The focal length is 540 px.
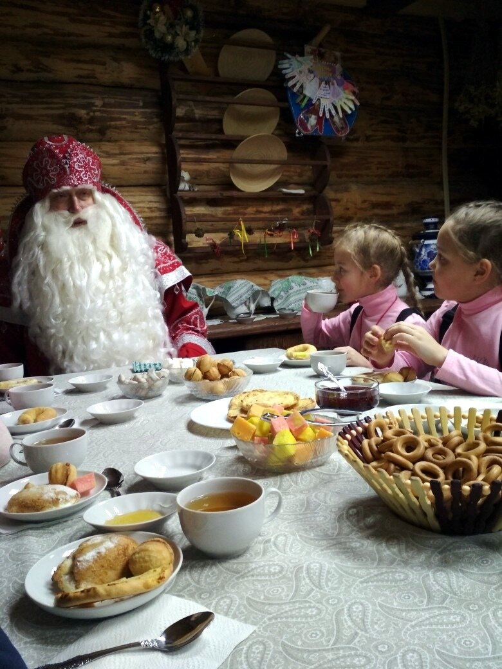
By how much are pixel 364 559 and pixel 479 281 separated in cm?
133

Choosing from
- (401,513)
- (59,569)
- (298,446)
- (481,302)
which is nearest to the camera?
(59,569)

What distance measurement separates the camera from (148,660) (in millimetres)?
534

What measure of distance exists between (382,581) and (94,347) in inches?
78.4

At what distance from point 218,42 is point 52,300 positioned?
2.23m

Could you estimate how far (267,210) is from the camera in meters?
3.85

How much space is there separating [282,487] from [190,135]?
2962 millimetres

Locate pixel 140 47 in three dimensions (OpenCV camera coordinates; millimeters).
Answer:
(-692, -1797, 3375)

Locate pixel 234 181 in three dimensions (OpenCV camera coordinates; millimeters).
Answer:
(-111, -1036, 3650)

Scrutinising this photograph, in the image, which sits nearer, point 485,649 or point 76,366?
point 485,649

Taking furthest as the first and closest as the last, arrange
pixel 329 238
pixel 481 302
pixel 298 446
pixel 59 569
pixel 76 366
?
1. pixel 329 238
2. pixel 76 366
3. pixel 481 302
4. pixel 298 446
5. pixel 59 569

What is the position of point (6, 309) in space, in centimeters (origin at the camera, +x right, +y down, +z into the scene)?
(-116, -12, 255)

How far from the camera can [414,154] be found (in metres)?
4.42

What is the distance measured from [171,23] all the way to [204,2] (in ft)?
1.60

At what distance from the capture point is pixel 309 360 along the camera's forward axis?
6.06 ft

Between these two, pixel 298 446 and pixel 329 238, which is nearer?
pixel 298 446

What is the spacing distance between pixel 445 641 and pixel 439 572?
4.6 inches

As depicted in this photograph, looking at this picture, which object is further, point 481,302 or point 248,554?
point 481,302

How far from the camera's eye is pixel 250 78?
3664 millimetres

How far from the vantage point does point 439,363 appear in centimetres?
150

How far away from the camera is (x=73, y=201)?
2.54 metres

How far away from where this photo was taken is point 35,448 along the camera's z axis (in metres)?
1.00

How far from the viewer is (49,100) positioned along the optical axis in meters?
3.18
